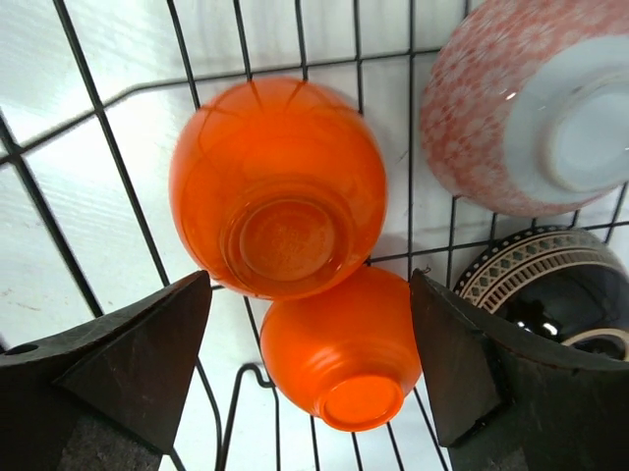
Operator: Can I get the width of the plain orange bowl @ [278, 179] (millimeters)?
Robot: 93 mm
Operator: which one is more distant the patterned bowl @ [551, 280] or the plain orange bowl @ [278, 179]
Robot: the patterned bowl
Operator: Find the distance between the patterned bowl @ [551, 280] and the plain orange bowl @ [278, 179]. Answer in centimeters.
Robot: 16.6 cm
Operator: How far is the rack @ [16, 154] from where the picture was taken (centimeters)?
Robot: 20.7 cm
